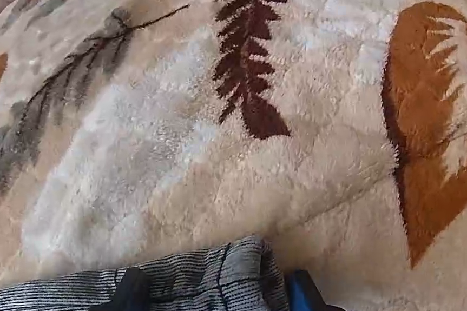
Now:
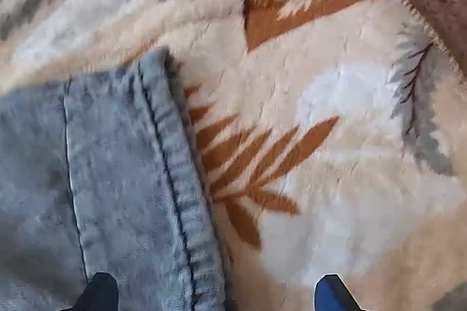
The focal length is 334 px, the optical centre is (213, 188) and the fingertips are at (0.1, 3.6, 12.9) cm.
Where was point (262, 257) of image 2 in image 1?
out of view
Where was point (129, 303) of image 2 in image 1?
out of view
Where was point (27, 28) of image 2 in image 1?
[32, 176]
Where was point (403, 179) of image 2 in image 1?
out of view
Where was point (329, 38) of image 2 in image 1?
out of view
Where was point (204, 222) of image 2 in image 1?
out of view
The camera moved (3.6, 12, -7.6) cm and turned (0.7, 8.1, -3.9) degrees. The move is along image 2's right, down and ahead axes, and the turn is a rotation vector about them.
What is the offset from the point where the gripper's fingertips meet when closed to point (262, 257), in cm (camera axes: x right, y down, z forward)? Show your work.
In image 1: out of view, so can't triangulate
Depth ≈ 14.6 cm
Right of the camera = (x - centre x) × depth / focal length = (262 - 213) × 14.6 / 334 = 2.1 cm
Down from the camera = (y - centre y) × depth / focal length = (257 - 188) × 14.6 / 334 = 3.0 cm
Offset = (right, down, depth) - fingertips = (2.1, 3.0, 14.6) - (0.1, 3.6, 12.9) = (2.0, -0.6, 1.7) cm
If I closed now, would that point be between the fingertips? no
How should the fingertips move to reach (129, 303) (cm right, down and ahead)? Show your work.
In image 1: out of view, so can't triangulate
Depth ≈ 13.7 cm
Right of the camera ≈ -3.7 cm
Down from the camera ≈ 5.0 cm
Offset = (right, down, depth) - fingertips = (-3.7, 5.0, 13.7) - (0.1, 3.6, 12.9) = (-3.8, 1.4, 0.8) cm
If I closed now, would that point be between the fingertips? maybe
